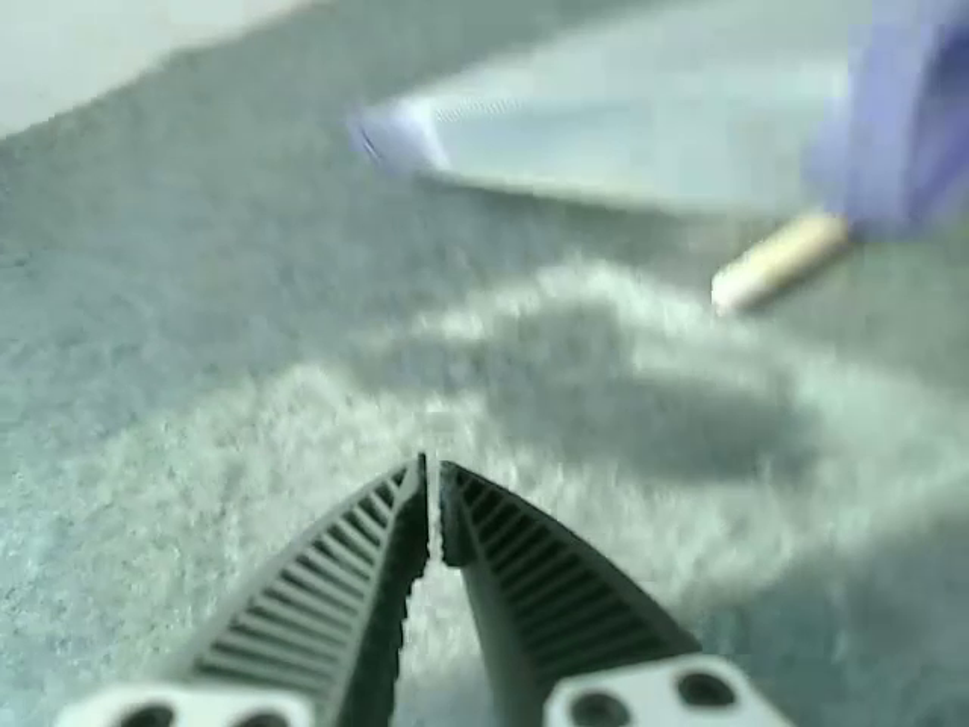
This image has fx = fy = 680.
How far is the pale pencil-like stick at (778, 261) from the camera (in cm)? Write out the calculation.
Physical size ≈ 1.8 cm
Endpoints: (765, 239), (791, 281)
Size in the image = √((791 - 765)² + (281 - 239)²) = 49 px
Depth = focal length × physical size / size in the image = 680 × 1.8 / 49 = 25.0 cm
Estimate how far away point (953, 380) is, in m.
0.208
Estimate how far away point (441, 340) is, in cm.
26.2
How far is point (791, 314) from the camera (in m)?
0.231
